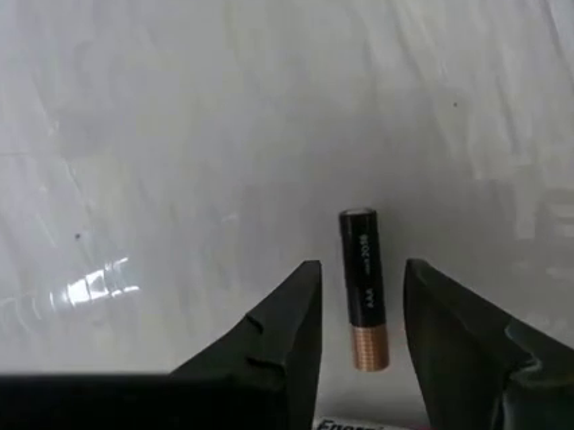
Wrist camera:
wondering how long the dark battery is
Answer in centimeters. Just the number.
Answer:
4.2
